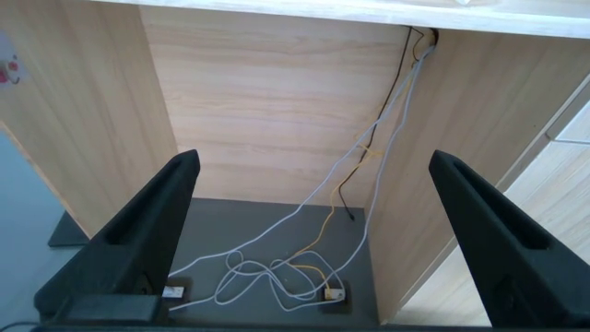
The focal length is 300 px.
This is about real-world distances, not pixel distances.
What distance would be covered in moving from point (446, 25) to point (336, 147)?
79.0cm

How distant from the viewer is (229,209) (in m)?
1.29

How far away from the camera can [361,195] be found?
4.167ft

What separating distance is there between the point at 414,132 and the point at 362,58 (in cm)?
25.0

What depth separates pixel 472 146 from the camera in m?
0.60

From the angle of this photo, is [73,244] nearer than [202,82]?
No

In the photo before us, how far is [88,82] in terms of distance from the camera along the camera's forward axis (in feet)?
2.07

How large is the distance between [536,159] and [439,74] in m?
0.37

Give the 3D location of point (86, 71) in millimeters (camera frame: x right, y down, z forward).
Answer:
(-422, -207, 618)

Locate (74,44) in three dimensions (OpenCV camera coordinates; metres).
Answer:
(-0.420, -0.245, 0.581)

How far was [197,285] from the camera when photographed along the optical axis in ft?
3.59

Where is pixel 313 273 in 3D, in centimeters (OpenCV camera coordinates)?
(6.5, 36.5, 114.0)

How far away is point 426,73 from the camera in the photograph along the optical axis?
81.3cm

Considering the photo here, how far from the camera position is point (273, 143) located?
1.09 meters

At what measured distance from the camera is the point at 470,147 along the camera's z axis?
1.991 ft

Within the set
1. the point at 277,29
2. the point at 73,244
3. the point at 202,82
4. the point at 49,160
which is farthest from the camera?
the point at 73,244

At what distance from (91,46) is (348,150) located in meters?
0.79

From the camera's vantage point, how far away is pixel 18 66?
1.563 feet

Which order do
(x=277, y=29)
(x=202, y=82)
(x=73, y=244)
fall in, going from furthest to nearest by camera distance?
(x=73, y=244), (x=202, y=82), (x=277, y=29)

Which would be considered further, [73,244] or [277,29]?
[73,244]

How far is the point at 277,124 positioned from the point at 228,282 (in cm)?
58.5

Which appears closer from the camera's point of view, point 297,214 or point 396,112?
point 396,112

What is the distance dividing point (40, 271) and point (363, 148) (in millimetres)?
1236
